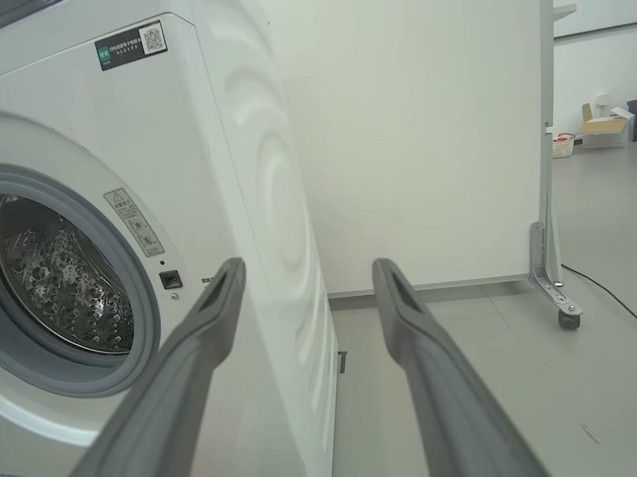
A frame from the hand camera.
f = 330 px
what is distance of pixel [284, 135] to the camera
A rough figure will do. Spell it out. twenty-four inches
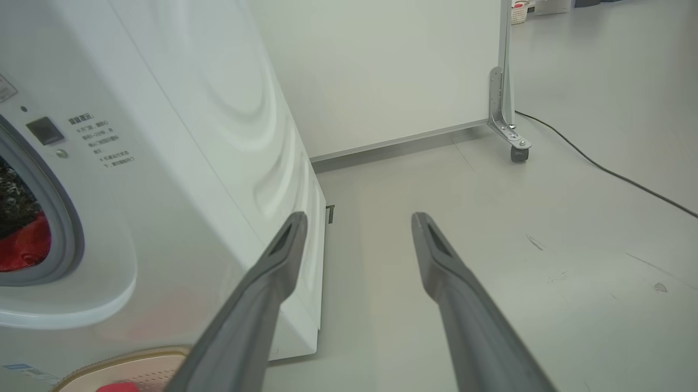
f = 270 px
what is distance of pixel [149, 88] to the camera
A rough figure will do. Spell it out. eight inches
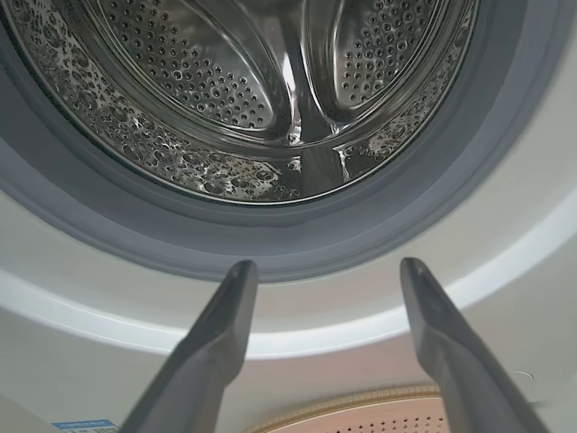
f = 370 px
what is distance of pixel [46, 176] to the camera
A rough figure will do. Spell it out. nine inches
